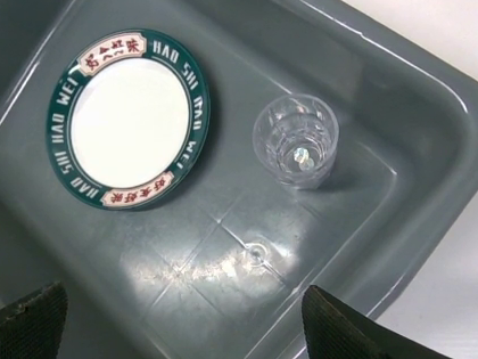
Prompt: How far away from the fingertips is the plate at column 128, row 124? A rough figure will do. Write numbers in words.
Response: three hundred eighty-four millimetres

